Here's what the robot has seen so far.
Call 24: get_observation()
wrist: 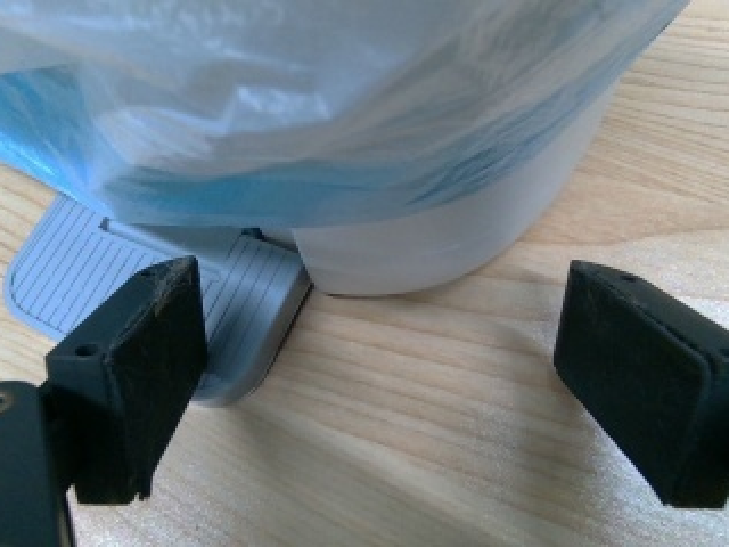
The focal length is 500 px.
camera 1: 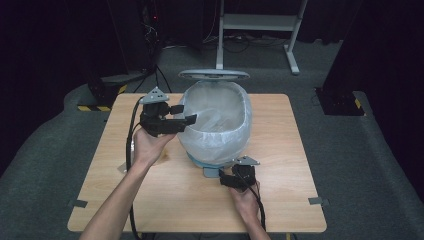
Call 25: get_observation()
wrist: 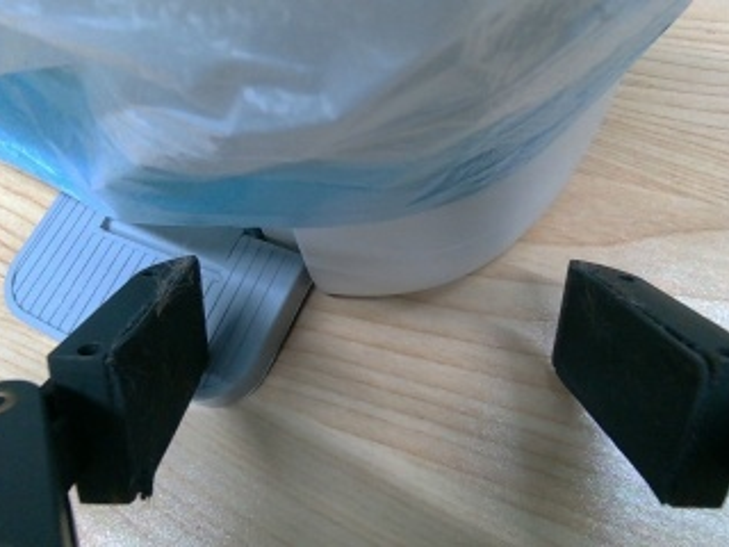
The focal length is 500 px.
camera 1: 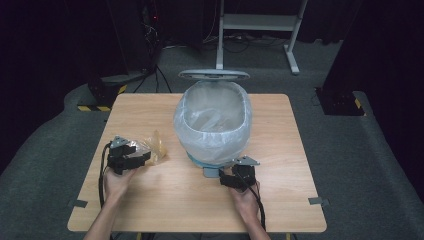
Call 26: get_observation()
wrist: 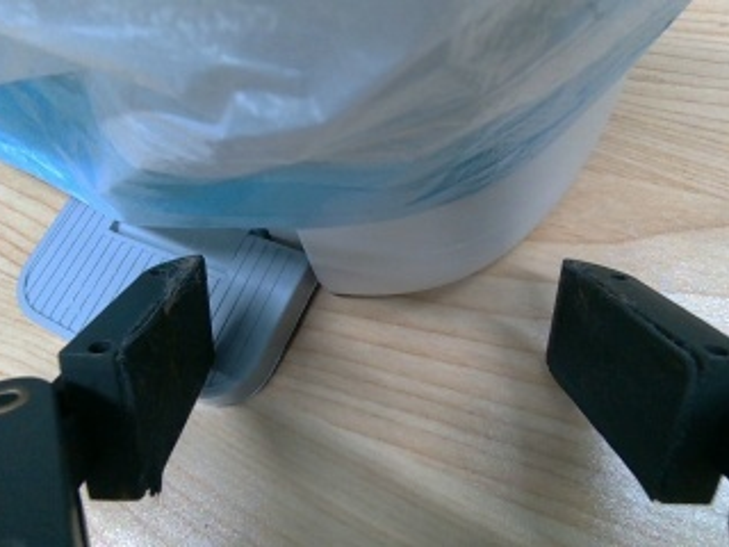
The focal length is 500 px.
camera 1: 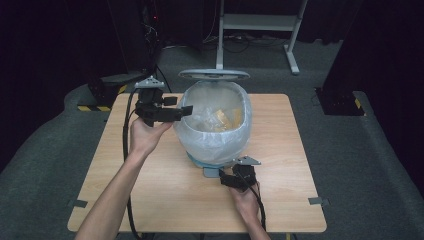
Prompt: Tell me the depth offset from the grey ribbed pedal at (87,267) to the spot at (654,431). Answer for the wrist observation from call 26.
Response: -1.7 inches.

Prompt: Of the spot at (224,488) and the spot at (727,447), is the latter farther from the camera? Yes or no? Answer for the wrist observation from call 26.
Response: No.

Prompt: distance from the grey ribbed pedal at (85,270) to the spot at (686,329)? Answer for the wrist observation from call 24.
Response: 4.5 inches.

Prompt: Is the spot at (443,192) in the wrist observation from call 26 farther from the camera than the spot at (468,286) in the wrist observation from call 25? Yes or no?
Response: No.

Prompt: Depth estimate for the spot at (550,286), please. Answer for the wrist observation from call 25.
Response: 4.7 inches.

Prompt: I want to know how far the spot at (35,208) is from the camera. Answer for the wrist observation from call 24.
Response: 5.6 inches.

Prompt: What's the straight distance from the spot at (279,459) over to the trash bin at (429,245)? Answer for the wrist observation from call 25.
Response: 2.1 inches.

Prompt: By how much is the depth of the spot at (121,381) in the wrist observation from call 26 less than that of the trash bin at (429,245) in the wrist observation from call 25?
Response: 1.3 inches.

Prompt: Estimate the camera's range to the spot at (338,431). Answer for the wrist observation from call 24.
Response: 4.1 inches.

